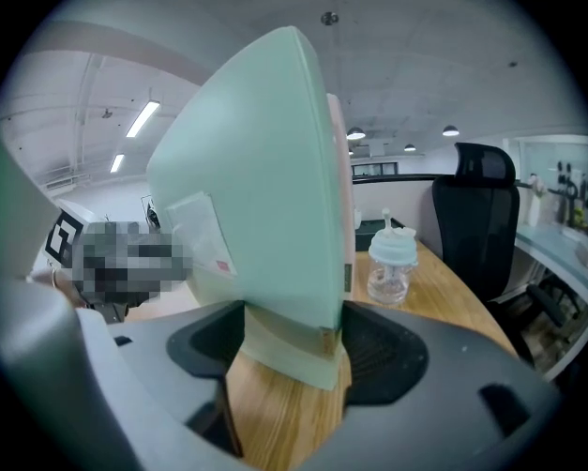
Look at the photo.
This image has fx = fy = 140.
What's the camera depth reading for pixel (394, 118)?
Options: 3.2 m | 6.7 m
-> 3.2 m
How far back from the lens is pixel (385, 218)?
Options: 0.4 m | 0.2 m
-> 0.2 m
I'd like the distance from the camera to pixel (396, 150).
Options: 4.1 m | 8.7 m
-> 4.1 m
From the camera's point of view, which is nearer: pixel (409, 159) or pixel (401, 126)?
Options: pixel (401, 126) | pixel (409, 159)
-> pixel (401, 126)
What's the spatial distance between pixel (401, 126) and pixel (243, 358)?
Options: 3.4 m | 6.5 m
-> 6.5 m
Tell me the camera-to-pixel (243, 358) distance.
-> 0.2 m
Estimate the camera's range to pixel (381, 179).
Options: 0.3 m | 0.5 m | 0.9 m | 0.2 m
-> 0.5 m
